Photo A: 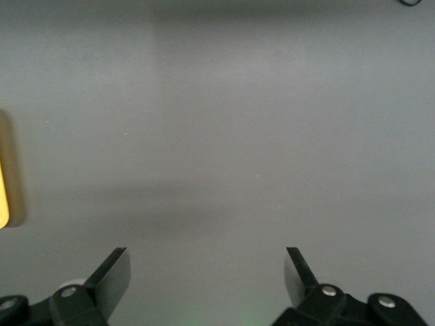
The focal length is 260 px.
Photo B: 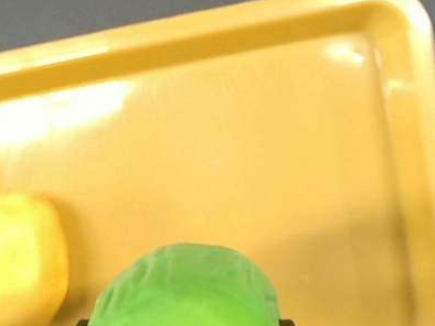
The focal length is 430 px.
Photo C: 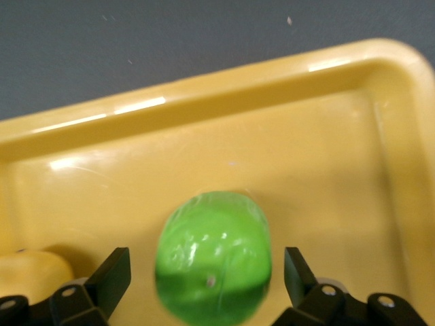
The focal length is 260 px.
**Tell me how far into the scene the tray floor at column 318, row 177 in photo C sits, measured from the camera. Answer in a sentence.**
Relative to the camera, the tray floor at column 318, row 177 in photo C sits at a depth of 0.191 metres.

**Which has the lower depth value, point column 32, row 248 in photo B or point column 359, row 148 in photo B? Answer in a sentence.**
Between point column 32, row 248 in photo B and point column 359, row 148 in photo B, the lens is nearest to point column 32, row 248 in photo B.

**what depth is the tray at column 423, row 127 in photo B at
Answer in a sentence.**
From where the picture was taken, the tray at column 423, row 127 in photo B is about 0.279 metres away.

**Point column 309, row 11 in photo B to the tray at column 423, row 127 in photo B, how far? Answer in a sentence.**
Going straight from point column 309, row 11 in photo B to the tray at column 423, row 127 in photo B covers 0.105 metres.

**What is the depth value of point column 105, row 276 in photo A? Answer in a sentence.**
The camera is separated from point column 105, row 276 in photo A by 0.120 metres.

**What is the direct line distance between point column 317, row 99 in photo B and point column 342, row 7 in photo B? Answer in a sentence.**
Measured in 3D, the distance from point column 317, row 99 in photo B to point column 342, row 7 in photo B is 0.061 metres.

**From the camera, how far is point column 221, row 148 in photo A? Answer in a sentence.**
Seen from the camera, point column 221, row 148 in photo A lies at a depth of 0.558 metres.

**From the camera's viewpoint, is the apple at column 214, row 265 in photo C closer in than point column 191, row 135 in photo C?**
yes

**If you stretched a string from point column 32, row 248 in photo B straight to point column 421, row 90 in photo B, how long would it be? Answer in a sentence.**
The actual distance between point column 32, row 248 in photo B and point column 421, row 90 in photo B is close to 0.268 metres.

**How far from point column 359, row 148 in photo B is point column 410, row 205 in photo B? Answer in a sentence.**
From point column 410, row 205 in photo B to point column 359, row 148 in photo B it is 0.053 metres.

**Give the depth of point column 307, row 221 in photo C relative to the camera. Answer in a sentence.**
Along the camera's viewing axis, point column 307, row 221 in photo C is 0.192 metres out.

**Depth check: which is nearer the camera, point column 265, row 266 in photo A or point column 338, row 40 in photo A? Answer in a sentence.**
Of point column 265, row 266 in photo A and point column 338, row 40 in photo A, nearest the camera position is point column 338, row 40 in photo A.

